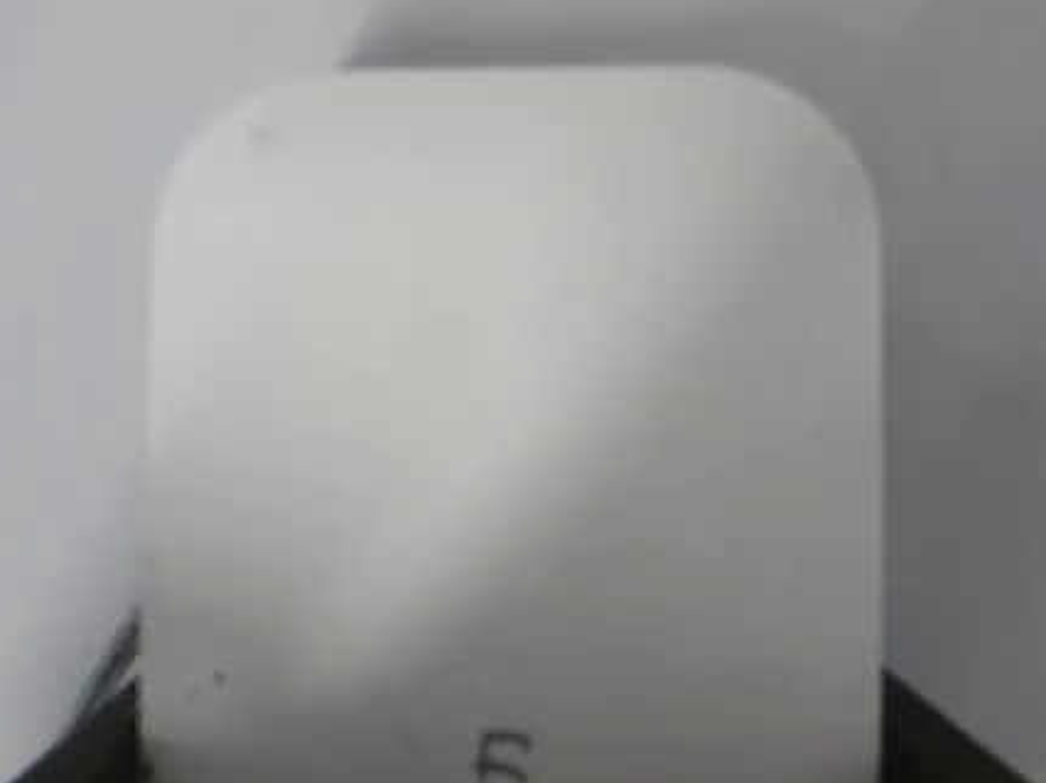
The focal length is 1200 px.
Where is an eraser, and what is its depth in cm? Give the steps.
Location: (509, 565)
Endpoints: (146, 597), (880, 597)
Size in the image = 880 - 146 = 734 px
Actual size ≈ 6.0 cm
Depth = focal length × actual size / size in the image = 1200 × 6.0 / 734 = 9.8 cm
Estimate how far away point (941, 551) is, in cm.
14.0
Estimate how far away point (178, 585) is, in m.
0.100
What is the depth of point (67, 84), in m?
0.149
